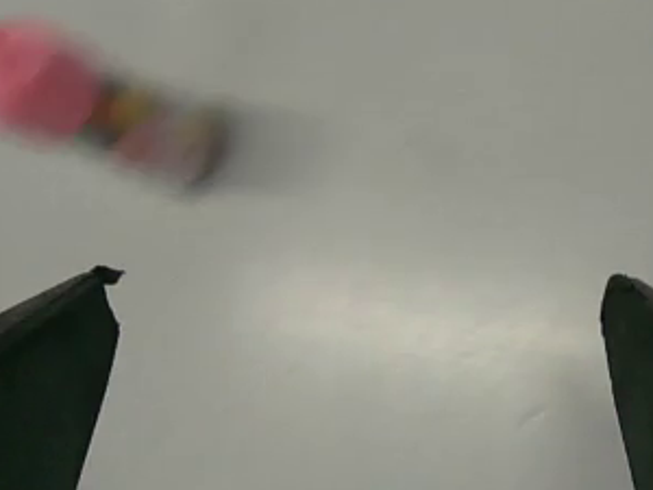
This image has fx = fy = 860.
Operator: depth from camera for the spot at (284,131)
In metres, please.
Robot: 0.410m
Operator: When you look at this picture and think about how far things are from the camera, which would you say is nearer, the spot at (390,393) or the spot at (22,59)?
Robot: the spot at (22,59)
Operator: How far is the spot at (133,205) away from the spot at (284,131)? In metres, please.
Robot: 0.090m
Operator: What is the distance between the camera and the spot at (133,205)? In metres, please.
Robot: 0.441m
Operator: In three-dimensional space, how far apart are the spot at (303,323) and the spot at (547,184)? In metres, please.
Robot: 0.125m
